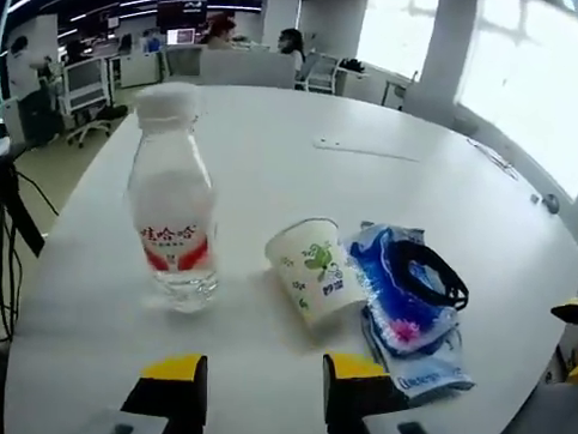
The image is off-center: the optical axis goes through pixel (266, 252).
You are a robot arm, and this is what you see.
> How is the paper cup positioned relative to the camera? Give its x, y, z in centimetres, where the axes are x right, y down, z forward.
(3.9, 1.8, 19.4)
